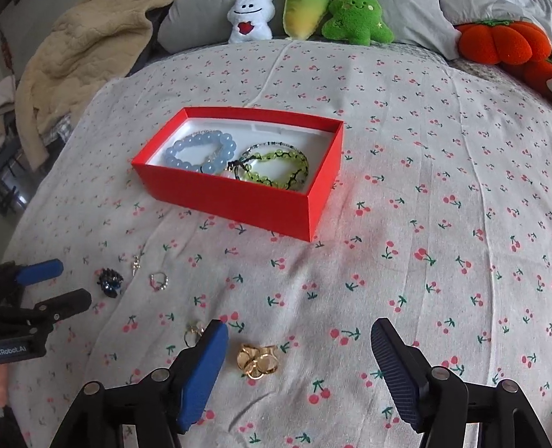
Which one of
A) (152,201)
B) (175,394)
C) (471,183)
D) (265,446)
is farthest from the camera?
(152,201)

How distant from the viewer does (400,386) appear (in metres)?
0.07

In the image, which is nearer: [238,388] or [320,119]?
[238,388]

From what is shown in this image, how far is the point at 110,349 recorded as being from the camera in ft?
0.53

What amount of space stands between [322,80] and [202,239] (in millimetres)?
290

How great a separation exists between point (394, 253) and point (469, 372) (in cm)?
10.8

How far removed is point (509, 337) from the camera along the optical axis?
119 mm

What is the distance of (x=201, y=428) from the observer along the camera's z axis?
0.394ft

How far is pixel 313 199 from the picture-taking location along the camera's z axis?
177mm

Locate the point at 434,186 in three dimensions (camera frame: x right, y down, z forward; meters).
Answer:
(0.152, -0.041, 0.215)

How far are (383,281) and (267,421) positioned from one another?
0.12 metres

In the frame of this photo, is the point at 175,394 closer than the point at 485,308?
Yes

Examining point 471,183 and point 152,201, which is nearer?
point 471,183

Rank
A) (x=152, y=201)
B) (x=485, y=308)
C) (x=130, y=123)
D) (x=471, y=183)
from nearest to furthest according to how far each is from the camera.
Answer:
(x=485, y=308) → (x=471, y=183) → (x=152, y=201) → (x=130, y=123)

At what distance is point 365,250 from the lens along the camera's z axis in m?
0.19

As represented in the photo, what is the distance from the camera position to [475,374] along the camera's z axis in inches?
4.40

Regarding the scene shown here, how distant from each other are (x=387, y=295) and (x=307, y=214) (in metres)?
0.08

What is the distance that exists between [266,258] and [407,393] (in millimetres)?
147

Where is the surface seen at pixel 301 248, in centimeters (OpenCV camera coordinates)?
(2.0, 1.9, 20.1)

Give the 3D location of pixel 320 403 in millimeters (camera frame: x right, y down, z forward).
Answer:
(25, 107, 126)

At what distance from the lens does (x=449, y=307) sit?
0.15m

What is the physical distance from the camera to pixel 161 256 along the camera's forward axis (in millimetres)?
211

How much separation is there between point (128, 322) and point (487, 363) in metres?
0.28
